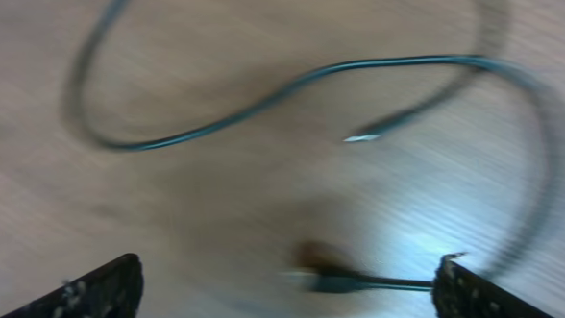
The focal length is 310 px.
(1) I want to know how far the spot at [31, 76] is from the spot at [258, 266].
[a] 20.0 centimetres
[b] 32.7 centimetres
Solution: a
(2) How far off is the spot at [324, 248] from whoever took this picture?
[a] 18.0 centimetres
[b] 3.9 centimetres
[c] 10.8 centimetres
[d] 6.5 centimetres
Solution: a
(3) What's the distance to the spot at [31, 76] from the camera position?
[a] 21.6 centimetres
[b] 12.8 centimetres
Solution: a
(4) What's the camera depth reading for the spot at [124, 134]?
[a] 32.5 centimetres
[b] 20.3 centimetres
[c] 83.5 centimetres
[d] 52.1 centimetres
Solution: b
(5) Check: the spot at [370, 80] nearer than 24 centimetres to camera?
[a] Yes
[b] No
Solution: a
(6) Is the gap between the camera and the spot at [296, 171] smaller than 42 centimetres?
[a] Yes
[b] No
Solution: a
(7) How far does the camera sit from the spot at [258, 266]?
[a] 9.6 centimetres
[b] 5.0 centimetres
[c] 2.6 centimetres
[d] 18.3 centimetres
Solution: d
(8) What distance separates the spot at [442, 124] from the camera?
[a] 4.6 centimetres
[b] 18.1 centimetres
[c] 9.1 centimetres
[d] 35.8 centimetres
Solution: b
